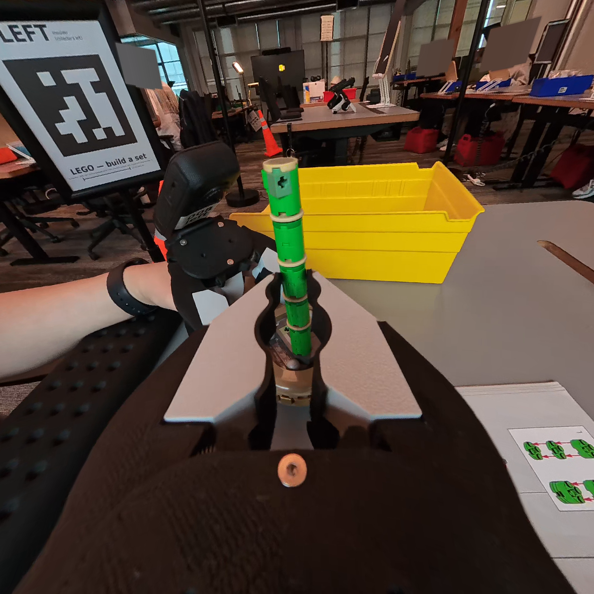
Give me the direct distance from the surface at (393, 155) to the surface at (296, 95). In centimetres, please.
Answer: 196.3
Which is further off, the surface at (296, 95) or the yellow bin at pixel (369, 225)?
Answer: surface at (296, 95)
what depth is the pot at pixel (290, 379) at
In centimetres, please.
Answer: 17.8
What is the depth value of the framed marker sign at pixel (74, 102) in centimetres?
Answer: 50.2
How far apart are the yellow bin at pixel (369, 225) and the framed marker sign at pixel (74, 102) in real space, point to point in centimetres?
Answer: 65.3
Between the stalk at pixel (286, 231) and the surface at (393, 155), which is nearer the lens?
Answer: stalk at pixel (286, 231)
